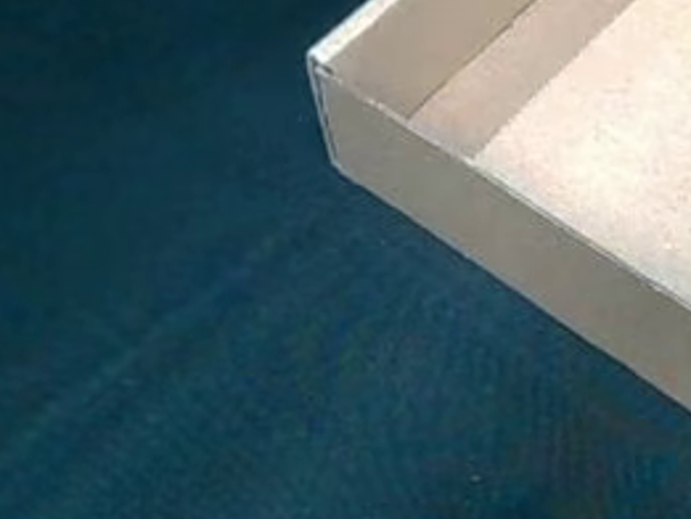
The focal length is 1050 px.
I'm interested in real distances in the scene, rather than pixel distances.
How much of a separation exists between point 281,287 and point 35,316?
0.192 feet

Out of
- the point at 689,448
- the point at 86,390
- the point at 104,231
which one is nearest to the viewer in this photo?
the point at 689,448

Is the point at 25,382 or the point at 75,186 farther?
the point at 75,186

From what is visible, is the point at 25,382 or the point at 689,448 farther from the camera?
the point at 25,382

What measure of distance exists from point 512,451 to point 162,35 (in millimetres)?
158

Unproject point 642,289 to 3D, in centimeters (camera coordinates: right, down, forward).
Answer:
(5.8, 0.6, 19.9)

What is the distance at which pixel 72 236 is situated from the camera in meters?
0.264

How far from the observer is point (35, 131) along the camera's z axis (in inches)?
11.23

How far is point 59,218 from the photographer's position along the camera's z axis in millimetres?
268

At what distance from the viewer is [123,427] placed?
234 mm

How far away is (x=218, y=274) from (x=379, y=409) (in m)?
0.054

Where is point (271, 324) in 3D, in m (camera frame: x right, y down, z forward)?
(-0.017, 0.015, 0.244)

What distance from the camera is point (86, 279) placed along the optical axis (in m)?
0.257

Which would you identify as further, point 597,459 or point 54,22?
point 54,22

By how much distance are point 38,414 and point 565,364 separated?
0.118 meters

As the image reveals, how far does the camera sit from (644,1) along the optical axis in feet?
0.936

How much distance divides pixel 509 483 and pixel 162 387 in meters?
0.080

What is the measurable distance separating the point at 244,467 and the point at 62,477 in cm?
4.0

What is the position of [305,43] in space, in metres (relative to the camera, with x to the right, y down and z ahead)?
(-0.011, -0.060, 0.293)

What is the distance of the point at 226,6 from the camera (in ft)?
0.998

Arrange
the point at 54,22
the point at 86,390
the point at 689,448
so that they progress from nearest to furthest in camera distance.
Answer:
the point at 689,448, the point at 86,390, the point at 54,22

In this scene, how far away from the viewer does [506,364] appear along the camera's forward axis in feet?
0.760

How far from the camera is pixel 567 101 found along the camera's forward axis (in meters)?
0.268
